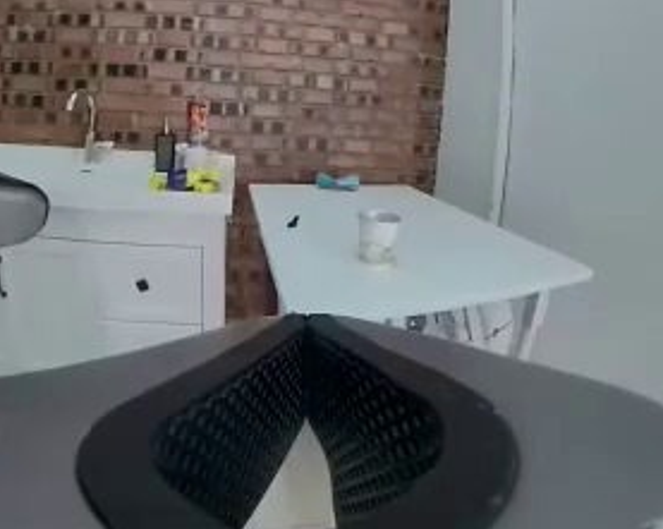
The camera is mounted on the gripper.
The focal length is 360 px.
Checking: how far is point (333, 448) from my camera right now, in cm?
11.1 centimeters
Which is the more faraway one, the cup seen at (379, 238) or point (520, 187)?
point (520, 187)
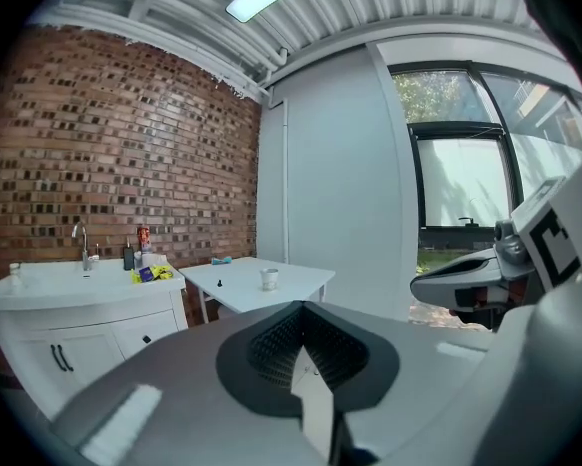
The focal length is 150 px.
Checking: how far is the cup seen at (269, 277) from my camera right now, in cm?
58.8 centimeters
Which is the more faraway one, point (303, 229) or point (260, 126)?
point (260, 126)
